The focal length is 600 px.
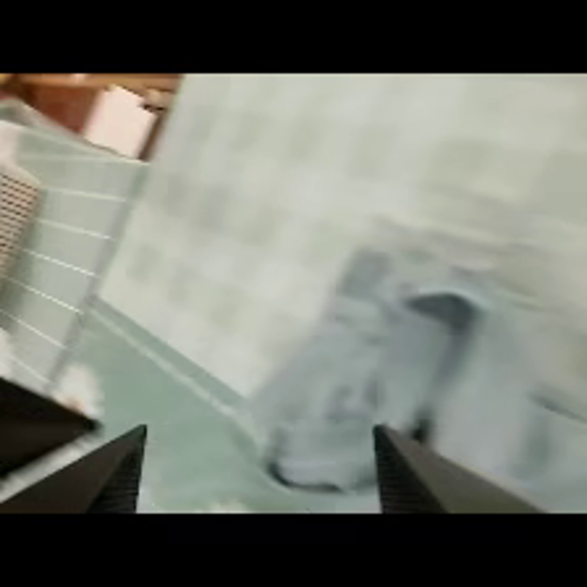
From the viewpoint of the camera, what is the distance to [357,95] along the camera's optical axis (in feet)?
1.550

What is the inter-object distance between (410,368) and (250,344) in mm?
157

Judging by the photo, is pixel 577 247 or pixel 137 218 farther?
pixel 137 218

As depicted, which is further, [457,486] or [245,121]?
[245,121]

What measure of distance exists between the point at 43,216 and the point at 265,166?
45.5cm

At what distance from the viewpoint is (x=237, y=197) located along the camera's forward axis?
0.559 m

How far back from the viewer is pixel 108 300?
699mm

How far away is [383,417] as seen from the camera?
406 mm

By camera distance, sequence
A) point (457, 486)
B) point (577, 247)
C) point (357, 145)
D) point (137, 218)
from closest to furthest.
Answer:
point (457, 486) < point (577, 247) < point (357, 145) < point (137, 218)

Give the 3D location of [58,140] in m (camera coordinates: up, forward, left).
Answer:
(0.271, 0.875, 0.285)

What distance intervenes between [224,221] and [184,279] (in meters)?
0.072

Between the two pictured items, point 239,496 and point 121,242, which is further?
point 121,242

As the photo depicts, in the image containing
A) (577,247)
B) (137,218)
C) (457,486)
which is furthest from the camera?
(137,218)

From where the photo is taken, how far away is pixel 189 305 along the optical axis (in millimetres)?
584

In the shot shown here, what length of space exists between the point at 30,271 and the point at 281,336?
1.726 feet

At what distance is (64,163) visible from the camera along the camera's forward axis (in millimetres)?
847

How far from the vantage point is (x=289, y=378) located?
471 mm

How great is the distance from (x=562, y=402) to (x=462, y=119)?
0.197 m

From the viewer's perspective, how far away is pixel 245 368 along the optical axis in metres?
0.513

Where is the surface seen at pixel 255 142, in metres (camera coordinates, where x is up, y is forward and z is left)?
(0.169, 0.553, -0.001)

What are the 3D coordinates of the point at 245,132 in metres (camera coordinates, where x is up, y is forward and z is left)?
(0.183, 0.566, 0.009)

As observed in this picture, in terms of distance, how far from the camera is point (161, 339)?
0.609 meters

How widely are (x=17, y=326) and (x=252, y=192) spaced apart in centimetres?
47.7
